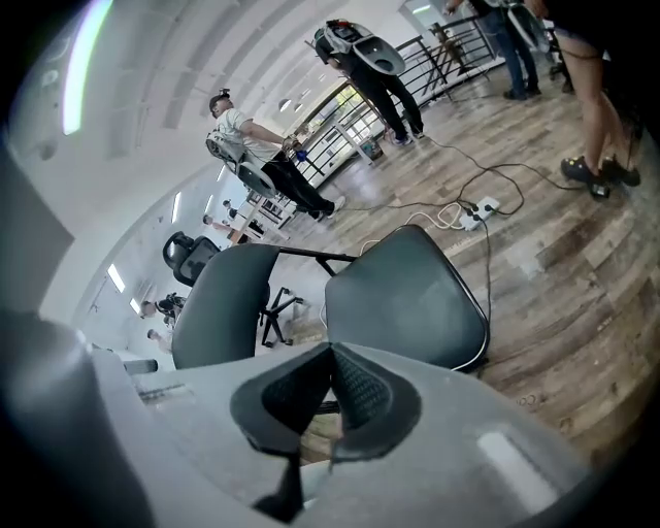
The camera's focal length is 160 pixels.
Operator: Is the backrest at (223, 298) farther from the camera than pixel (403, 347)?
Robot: yes
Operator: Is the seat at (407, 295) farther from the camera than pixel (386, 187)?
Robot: no
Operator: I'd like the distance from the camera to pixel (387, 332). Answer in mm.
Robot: Pixel (387, 332) sits about 318 mm away.
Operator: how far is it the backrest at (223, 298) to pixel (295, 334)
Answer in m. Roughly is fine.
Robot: Looks like 1.03 m.
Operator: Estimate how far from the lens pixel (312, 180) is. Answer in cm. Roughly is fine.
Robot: Looks like 278 cm.
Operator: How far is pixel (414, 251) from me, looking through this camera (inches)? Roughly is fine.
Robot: 14 in from the camera.
